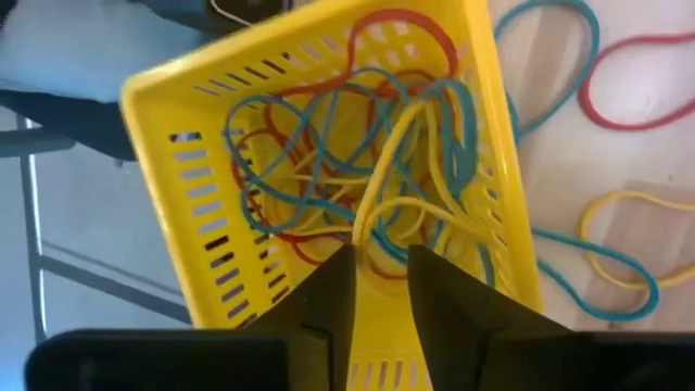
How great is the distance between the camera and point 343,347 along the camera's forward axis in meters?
0.074

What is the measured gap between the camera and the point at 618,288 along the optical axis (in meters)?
0.136

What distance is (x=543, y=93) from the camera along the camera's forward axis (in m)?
0.129

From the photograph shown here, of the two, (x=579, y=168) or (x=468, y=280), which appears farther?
(x=579, y=168)

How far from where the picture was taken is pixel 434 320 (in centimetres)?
8.2

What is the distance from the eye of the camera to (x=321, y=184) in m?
0.152

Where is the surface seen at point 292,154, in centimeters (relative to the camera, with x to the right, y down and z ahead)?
(-2.4, -1.9, 15.3)

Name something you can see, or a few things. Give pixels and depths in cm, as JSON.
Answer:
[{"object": "bin", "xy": [197, 196], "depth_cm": 13.1}]

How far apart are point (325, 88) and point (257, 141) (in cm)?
4.0

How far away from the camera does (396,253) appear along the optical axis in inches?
5.97

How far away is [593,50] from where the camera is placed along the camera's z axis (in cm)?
12.1

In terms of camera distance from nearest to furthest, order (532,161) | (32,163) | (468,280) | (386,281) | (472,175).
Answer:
(468,280)
(472,175)
(532,161)
(386,281)
(32,163)

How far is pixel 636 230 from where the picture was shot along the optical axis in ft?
0.427

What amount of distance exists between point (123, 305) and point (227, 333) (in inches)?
65.63

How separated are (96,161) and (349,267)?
149.4 centimetres

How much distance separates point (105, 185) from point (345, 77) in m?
1.442

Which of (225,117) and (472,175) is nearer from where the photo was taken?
(472,175)

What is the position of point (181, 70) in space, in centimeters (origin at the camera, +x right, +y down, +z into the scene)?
(-5.1, -3.9, 10.7)
